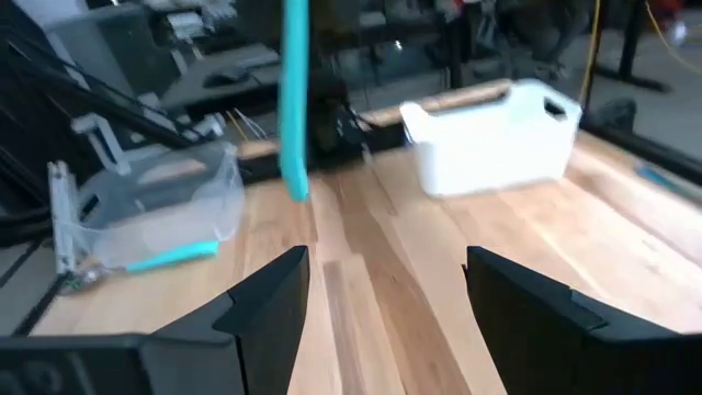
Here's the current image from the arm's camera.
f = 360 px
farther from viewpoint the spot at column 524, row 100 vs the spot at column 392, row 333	The spot at column 524, row 100
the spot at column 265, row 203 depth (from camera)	50.6 cm
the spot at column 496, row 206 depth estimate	41.0 cm
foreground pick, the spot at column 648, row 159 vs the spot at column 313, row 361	The spot at column 313, row 361
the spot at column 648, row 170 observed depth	40.9 cm
